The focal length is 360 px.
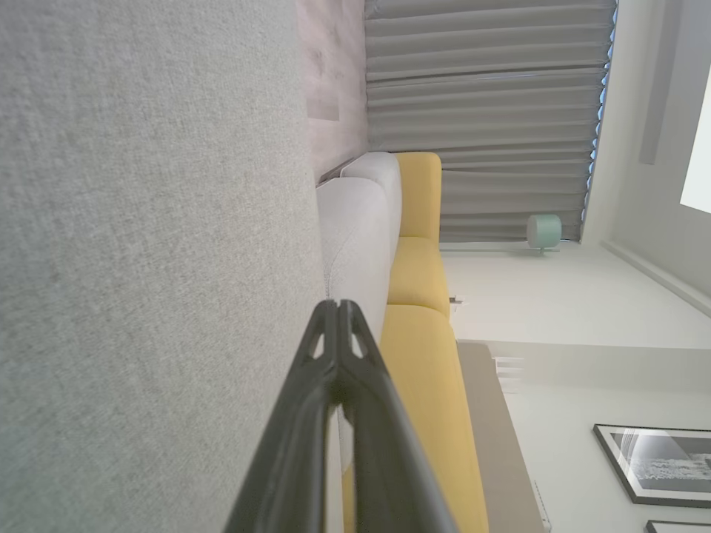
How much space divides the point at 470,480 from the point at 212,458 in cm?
91.1

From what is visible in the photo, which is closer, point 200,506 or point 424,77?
point 200,506

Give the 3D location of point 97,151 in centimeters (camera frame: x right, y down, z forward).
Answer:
(-9.2, -4.1, 12.3)

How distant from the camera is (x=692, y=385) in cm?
189.8

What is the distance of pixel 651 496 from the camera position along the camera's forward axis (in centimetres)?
134.1

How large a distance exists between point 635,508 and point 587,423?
1.472 feet

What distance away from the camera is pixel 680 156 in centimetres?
264.4

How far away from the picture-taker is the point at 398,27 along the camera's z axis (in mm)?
3219

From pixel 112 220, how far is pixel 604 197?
4.022 meters

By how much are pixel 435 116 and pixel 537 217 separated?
50.51 inches

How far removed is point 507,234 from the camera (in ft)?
12.021

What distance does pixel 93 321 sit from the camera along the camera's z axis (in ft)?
0.397

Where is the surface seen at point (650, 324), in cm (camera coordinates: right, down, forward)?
(167.5, 33.1, 208.2)

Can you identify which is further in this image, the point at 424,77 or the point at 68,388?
the point at 424,77

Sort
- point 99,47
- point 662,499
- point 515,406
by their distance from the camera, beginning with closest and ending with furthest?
point 99,47 < point 662,499 < point 515,406

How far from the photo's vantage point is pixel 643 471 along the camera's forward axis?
1.447m

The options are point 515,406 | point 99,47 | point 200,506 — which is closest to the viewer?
point 99,47

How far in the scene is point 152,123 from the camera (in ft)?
0.488

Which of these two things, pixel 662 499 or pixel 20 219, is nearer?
pixel 20 219

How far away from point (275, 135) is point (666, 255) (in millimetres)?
3378

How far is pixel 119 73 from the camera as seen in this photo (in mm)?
132

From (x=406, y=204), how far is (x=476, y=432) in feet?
5.983

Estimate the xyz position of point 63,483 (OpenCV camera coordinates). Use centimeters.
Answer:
(-9.8, 7.3, 10.9)
